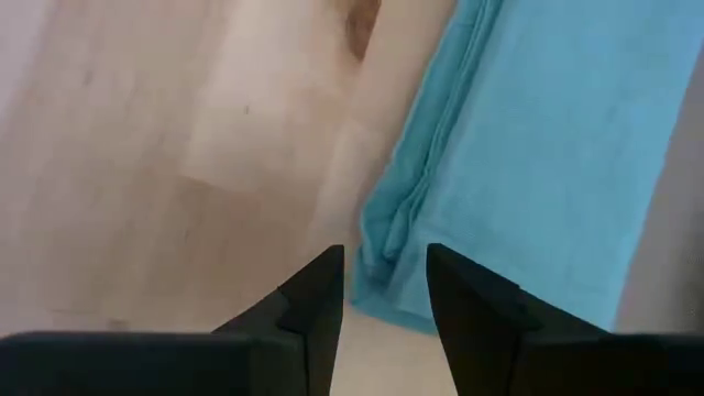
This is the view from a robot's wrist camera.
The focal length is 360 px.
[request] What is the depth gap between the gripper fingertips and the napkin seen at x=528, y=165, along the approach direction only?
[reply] around 0.044 meters
